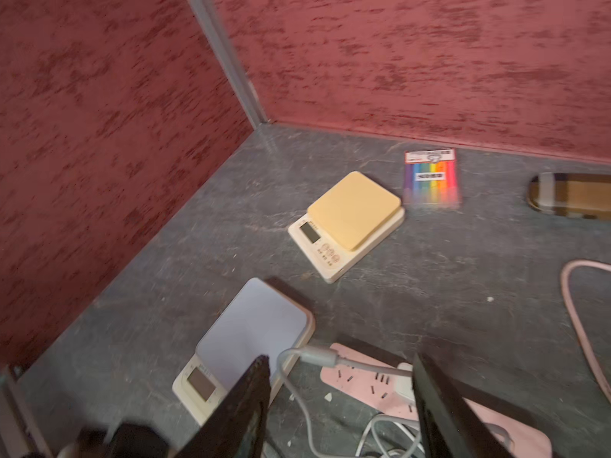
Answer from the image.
The electronic scale near column 356, row 213 less wide than 10 cm?
no
distance from camera to the power strip near column 369, row 387?
29.3 cm
